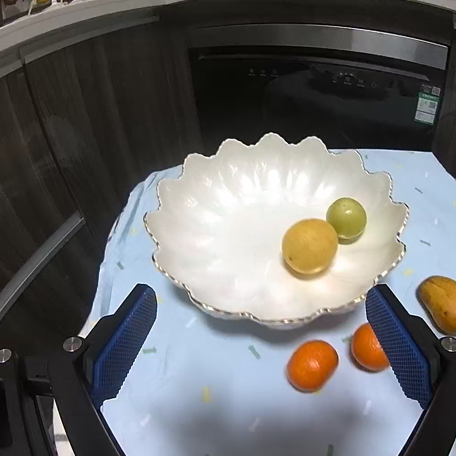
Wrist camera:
[request] with the built-in dishwasher at pixel (344, 86) as reference, is the white scalloped bowl at pixel (217, 227) up or down in the image
(A) down
(B) up
[reply] A
[request] From the camera's view, to reach the yellow fruit at pixel (310, 240), which way must the white scalloped bowl at pixel (217, 227) travel horizontally?
(A) right
(B) left
[reply] A
[request] Which side is the built-in dishwasher at pixel (344, 86) on compared to the white scalloped bowl at pixel (217, 227) in the image, right or left?
(A) left
(B) right
[reply] B
[request] Please say whether the yellow fruit at pixel (310, 240) is too wide for gripper fingers that open to 2.5 centimetres.
(A) Yes
(B) No
[reply] A
[request] camera-relative depth of the white scalloped bowl at pixel (217, 227) versus the built-in dishwasher at pixel (344, 86): closer or farther?
(A) farther
(B) closer
[reply] B
[request] The built-in dishwasher at pixel (344, 86) doesn't move, so does the yellow fruit at pixel (310, 240) have to travel farther from the camera or closer to the camera to get to it?
(A) farther
(B) closer
[reply] A
[request] The direction from the yellow fruit at pixel (310, 240) to the built-in dishwasher at pixel (344, 86) in the image: down or up?
(A) up
(B) down
[reply] A
